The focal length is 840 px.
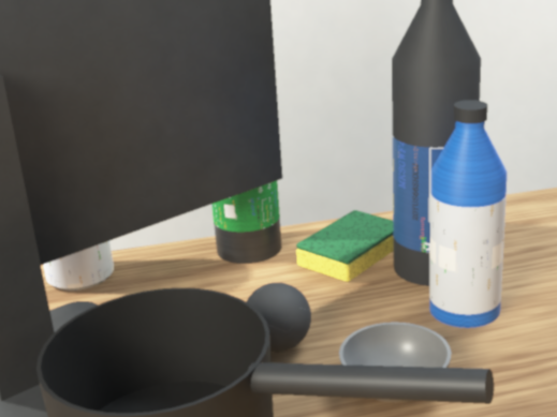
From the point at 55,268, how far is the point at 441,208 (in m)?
0.416

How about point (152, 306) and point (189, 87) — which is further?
point (189, 87)

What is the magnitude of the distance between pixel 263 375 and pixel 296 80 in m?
0.758

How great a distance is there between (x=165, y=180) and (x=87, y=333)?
0.578 feet

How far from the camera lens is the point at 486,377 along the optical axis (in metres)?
0.517

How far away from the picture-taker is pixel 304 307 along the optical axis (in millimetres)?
760

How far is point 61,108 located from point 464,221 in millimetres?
363

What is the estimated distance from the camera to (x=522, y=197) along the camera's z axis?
1064 millimetres

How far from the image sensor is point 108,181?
0.762m

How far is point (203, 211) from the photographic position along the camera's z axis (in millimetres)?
1334

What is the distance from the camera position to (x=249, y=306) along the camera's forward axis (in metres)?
0.674

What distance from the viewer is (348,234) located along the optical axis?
3.073 feet

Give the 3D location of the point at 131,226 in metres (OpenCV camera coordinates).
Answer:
(-0.136, 0.017, 0.790)

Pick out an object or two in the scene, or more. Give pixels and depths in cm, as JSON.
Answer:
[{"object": "bottle", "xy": [426, 115], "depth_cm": 79.8}, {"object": "sponge", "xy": [347, 246], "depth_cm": 91.0}, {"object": "ball", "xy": [282, 314], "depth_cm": 74.6}]

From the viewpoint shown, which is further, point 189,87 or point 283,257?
point 283,257

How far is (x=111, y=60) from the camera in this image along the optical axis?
2.394 ft

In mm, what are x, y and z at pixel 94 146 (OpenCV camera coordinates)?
(-159, -54, 743)
